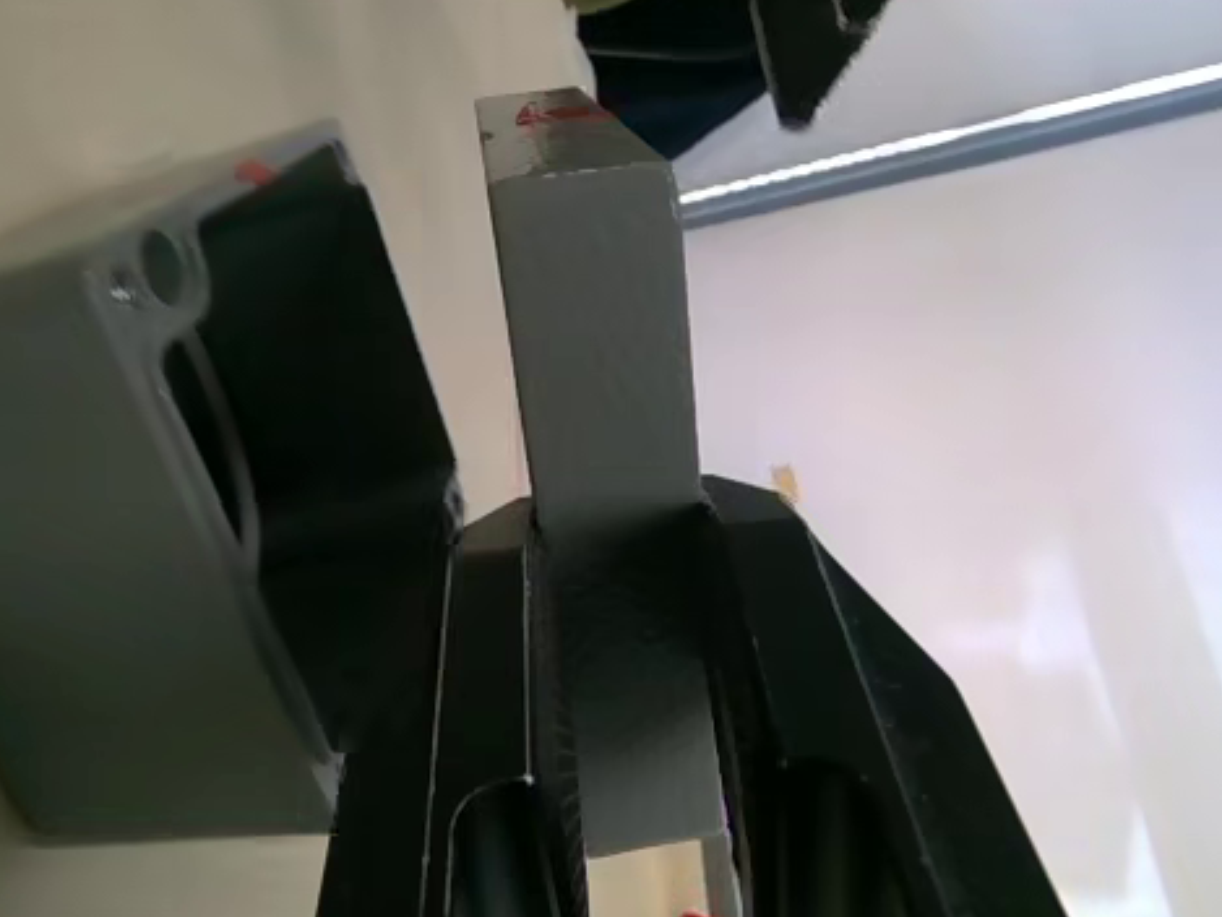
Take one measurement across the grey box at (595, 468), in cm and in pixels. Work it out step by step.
True span ~ 1.5 cm
Endpoints: (532, 478), (697, 454)
Span in pixels = sqrt((697 - 532)**2 + (478 - 454)**2) = 167 px
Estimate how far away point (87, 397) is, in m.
0.093
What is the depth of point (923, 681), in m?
0.068
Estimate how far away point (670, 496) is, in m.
0.091
